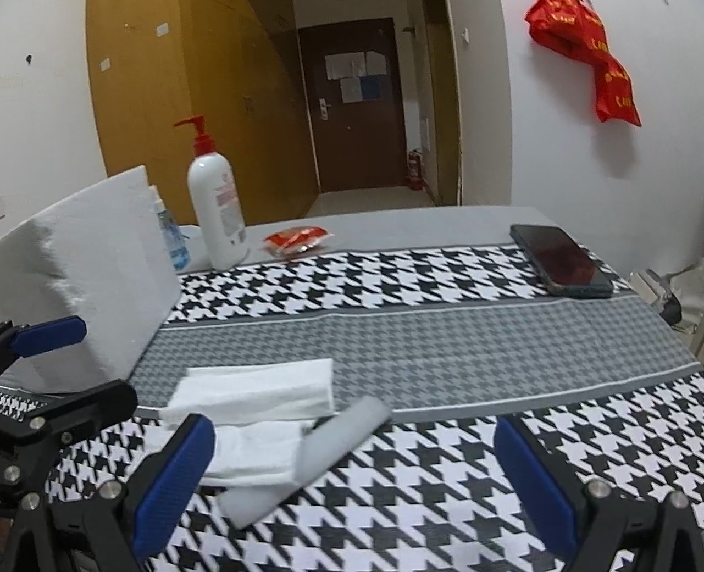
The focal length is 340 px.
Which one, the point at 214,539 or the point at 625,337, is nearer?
the point at 214,539

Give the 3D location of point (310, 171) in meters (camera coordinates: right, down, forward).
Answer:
(-0.446, -1.239, 3.477)

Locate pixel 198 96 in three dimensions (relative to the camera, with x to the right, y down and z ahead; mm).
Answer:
(-685, -872, 1233)

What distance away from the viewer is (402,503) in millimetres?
137

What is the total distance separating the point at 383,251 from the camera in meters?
0.391

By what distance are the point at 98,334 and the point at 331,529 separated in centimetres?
22.2

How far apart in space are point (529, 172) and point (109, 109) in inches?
75.36

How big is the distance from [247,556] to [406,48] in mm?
4037

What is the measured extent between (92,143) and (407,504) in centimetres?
187.4

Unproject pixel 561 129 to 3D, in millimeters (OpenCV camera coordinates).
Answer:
(810, -635, 1029)

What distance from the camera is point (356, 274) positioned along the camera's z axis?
0.348 m

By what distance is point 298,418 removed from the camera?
0.585 ft

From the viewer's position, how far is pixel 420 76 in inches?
111.70

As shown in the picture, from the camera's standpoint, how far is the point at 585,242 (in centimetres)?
123.8

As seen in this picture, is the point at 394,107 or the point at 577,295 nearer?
the point at 577,295

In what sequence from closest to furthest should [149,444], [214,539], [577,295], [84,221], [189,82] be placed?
[214,539] → [149,444] → [84,221] → [577,295] → [189,82]

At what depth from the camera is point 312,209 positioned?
3360mm

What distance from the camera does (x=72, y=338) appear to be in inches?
6.50

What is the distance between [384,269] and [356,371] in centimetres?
14.8

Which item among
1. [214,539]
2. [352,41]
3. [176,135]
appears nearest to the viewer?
[214,539]

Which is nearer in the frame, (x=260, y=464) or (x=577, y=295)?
(x=260, y=464)

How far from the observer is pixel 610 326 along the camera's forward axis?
0.225 meters

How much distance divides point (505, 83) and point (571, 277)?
3.777 feet
